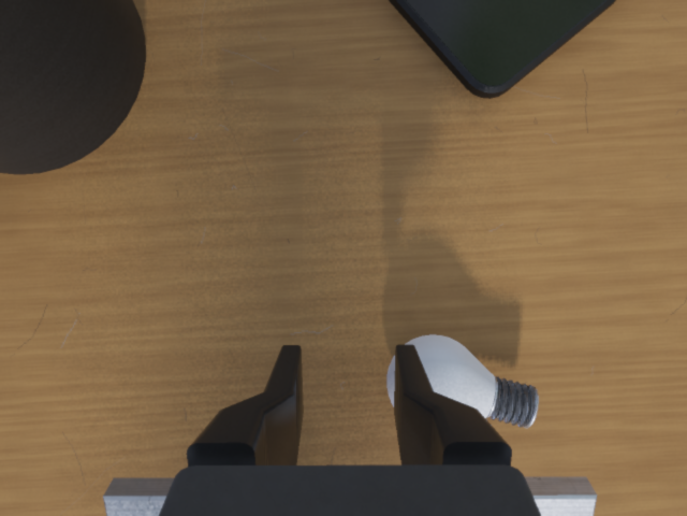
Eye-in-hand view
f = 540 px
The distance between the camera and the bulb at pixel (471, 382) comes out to 16.1 cm.
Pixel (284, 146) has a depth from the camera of 19.6 cm.
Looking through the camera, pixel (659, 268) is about 19.0 cm away.
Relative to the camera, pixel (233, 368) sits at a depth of 18.9 cm.
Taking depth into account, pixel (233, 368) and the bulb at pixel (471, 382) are 8.2 cm apart.
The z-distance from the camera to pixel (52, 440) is 18.8 cm.
